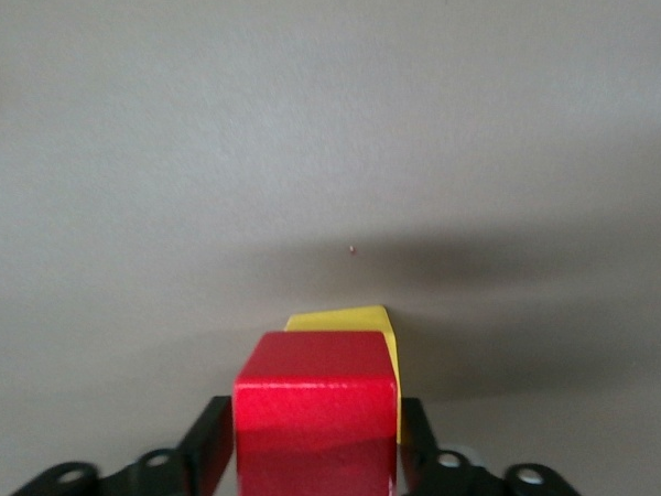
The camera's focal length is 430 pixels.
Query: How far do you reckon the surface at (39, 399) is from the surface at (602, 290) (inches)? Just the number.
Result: 12.1
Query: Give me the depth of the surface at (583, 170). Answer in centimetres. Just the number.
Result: 21.0
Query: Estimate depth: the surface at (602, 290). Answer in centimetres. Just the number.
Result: 21.7
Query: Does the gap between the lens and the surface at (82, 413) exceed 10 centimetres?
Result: Yes
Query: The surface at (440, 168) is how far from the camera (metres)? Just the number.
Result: 0.212
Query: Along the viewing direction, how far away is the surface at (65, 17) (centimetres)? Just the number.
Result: 21.0
